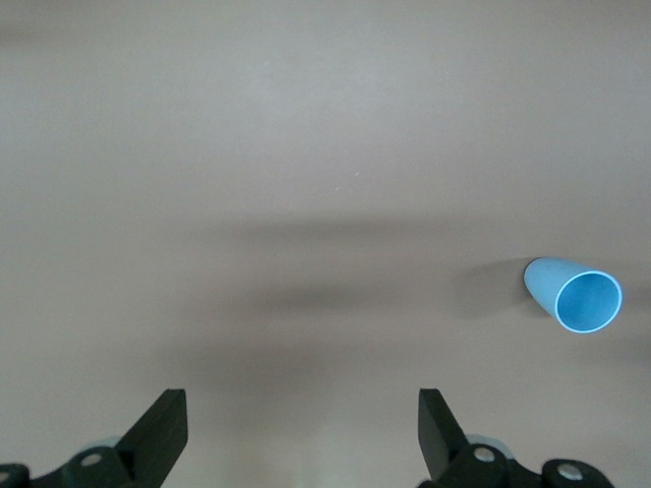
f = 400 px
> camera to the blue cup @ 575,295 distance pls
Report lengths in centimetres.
52.3cm
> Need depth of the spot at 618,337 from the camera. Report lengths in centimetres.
59.3cm
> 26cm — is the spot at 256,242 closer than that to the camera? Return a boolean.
False
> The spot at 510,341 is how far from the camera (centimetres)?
59.0cm
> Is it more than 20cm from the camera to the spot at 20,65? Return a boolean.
True
